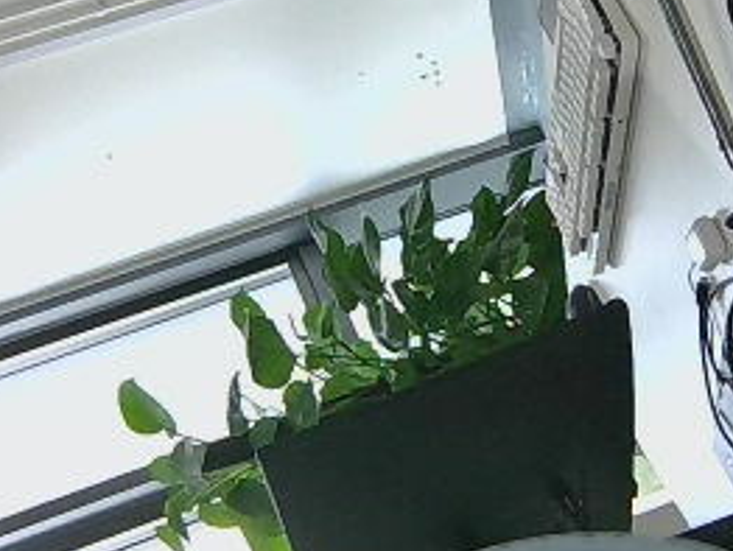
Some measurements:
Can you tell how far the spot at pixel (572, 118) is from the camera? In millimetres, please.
It's 1368 millimetres away.

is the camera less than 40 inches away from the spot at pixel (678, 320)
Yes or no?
no

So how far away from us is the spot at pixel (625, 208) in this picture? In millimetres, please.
Close to 1390 millimetres.

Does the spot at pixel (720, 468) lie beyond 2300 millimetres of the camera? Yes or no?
no

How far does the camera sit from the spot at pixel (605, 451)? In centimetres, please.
Maybe 114.5 centimetres.

